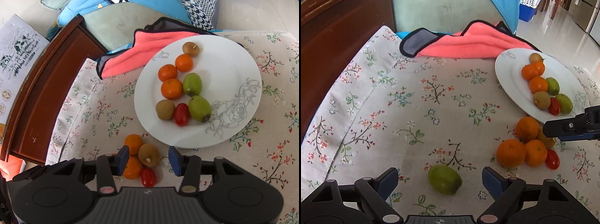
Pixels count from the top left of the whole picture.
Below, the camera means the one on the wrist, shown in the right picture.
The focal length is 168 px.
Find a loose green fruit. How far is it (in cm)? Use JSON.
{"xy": [444, 182], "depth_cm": 15.4}
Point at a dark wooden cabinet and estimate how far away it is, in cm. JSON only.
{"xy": [306, 53], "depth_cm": 14.8}
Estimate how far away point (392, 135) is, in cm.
20.3
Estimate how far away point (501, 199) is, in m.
0.074
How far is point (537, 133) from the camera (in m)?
0.184
